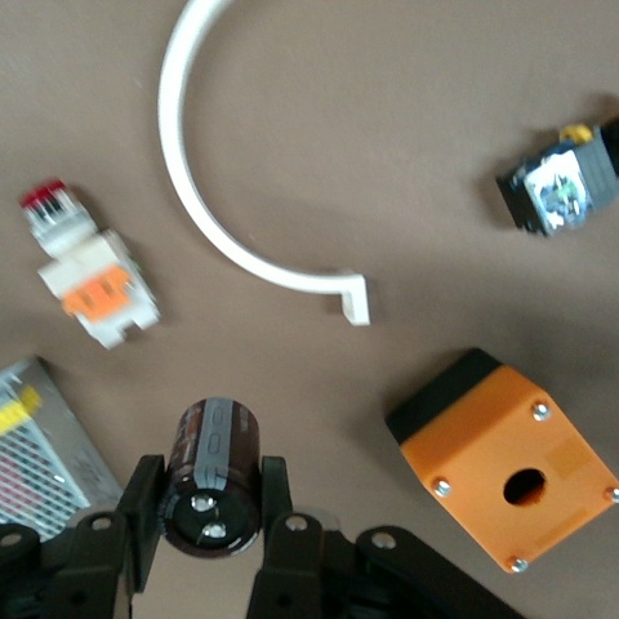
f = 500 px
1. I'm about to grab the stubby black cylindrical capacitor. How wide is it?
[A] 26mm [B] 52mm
A
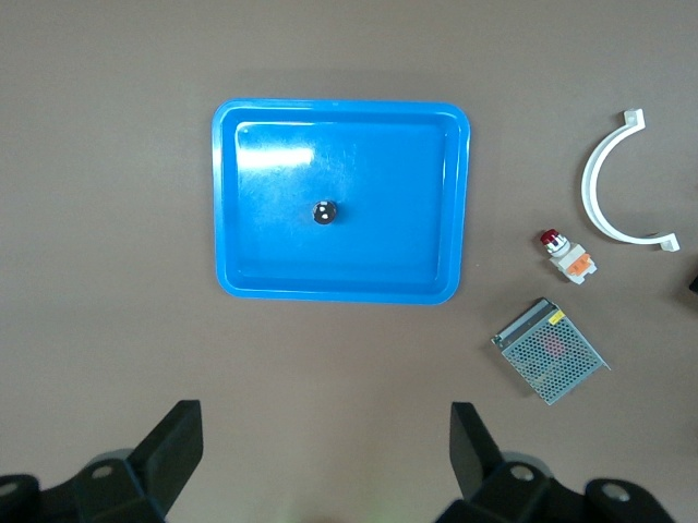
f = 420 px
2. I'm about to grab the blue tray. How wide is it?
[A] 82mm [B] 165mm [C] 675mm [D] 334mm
D
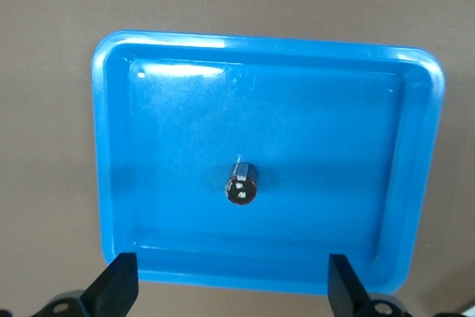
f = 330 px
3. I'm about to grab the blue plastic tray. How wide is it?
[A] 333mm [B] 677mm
A
